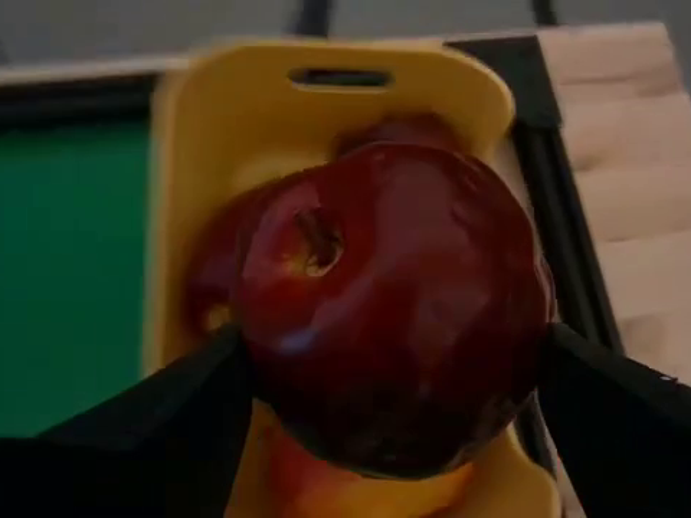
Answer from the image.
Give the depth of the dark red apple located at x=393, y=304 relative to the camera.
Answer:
8.0cm
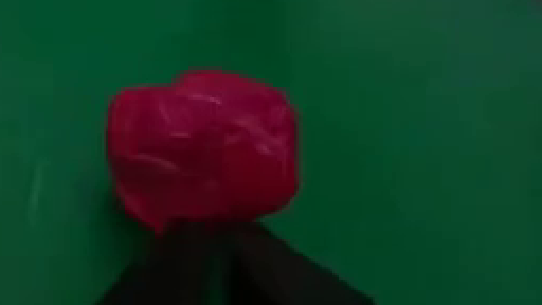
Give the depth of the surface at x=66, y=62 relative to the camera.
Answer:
14.5cm
